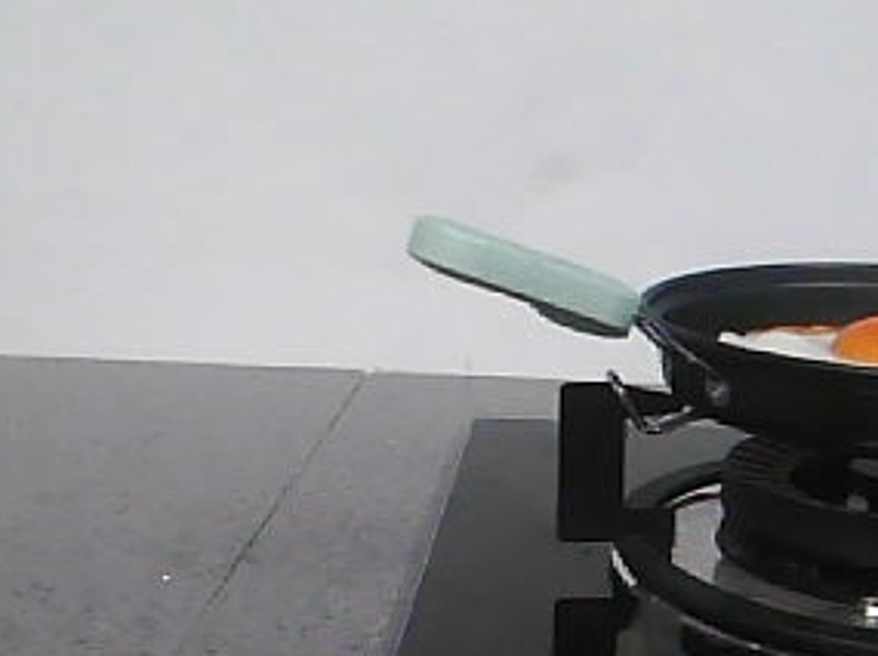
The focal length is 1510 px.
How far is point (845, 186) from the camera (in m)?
0.724
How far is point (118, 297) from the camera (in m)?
0.739
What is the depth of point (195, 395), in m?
0.689
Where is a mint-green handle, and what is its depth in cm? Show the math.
Position in the image: (577, 297)
Opposite edges: (412, 229), (633, 317)
Apparent size = sqrt((633 - 412)^2 + (317 - 229)^2) = 238 px
True size: about 6.3 cm
Depth = focal length * true size / apparent size = 1510 * 6.3 / 238 = 40.0 cm
